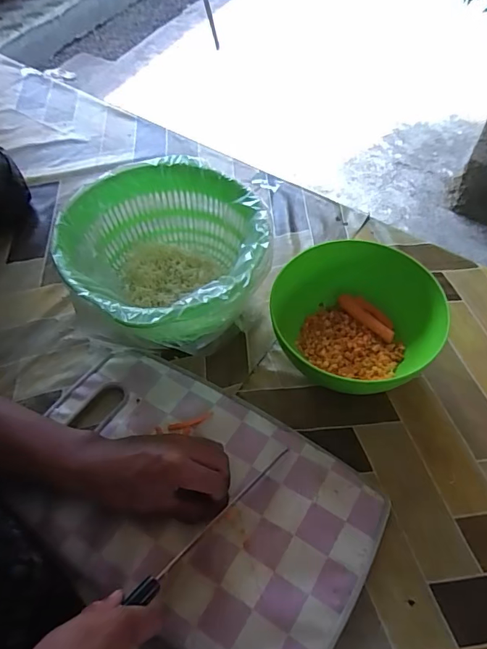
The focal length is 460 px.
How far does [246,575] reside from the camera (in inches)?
15.60

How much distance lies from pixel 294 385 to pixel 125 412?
0.189 metres

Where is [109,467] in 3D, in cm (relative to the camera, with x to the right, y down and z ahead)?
(-11.5, 12.5, 40.1)

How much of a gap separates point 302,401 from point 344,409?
48 millimetres

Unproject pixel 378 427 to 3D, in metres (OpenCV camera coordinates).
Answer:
(0.150, 0.114, 0.489)

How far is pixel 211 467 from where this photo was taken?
0.413 meters

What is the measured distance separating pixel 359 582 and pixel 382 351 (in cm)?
24.3

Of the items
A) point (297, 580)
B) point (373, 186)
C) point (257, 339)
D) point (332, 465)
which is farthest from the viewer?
point (373, 186)

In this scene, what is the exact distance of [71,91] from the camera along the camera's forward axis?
2.857 feet

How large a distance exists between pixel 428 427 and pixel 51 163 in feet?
2.196

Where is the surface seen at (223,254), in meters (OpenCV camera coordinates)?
(-0.024, -0.091, 0.607)

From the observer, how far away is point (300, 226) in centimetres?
67.5

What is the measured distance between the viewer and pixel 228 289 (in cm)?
45.4

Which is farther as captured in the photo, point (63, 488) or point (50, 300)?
point (50, 300)

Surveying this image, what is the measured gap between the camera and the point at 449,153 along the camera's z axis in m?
2.339

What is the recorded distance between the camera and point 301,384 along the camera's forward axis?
1.711 ft

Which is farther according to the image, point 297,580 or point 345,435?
point 345,435

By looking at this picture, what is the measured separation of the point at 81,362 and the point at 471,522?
17.95 inches

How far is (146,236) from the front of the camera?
0.606 meters

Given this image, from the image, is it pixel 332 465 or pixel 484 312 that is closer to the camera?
pixel 332 465

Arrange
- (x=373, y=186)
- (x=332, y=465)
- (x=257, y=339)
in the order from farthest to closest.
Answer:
1. (x=373, y=186)
2. (x=257, y=339)
3. (x=332, y=465)

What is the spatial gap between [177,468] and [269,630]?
15.6 centimetres

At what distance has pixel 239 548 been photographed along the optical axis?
416mm
